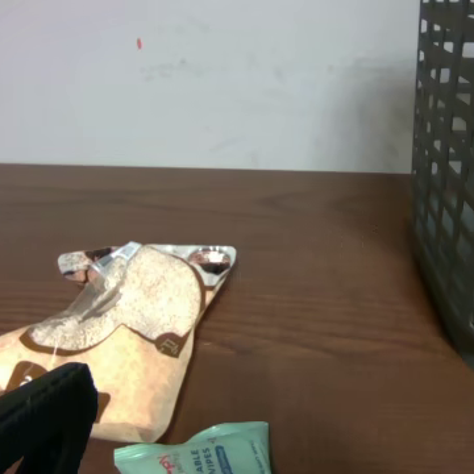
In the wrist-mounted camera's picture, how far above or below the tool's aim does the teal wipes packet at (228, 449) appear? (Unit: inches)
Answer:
Should be 5 in down.
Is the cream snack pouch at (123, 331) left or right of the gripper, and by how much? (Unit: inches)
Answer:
My estimate is 5 in left.
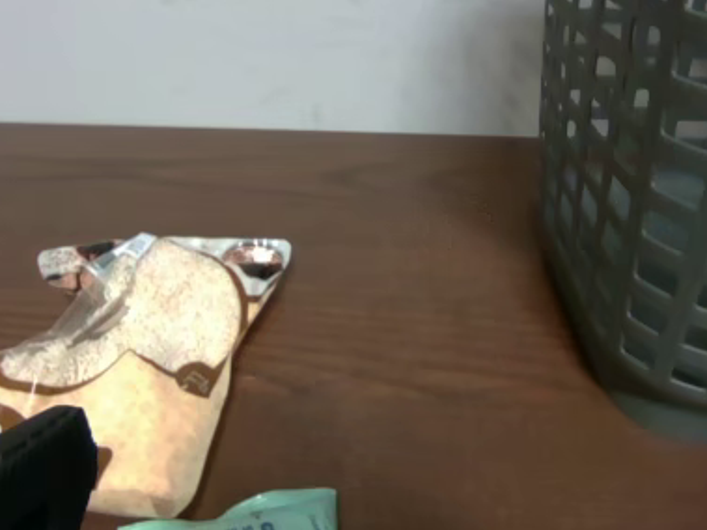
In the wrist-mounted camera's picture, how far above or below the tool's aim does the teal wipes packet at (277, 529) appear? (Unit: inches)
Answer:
Should be 5 in down.
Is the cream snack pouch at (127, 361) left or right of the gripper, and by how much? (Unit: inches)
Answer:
My estimate is 5 in left.
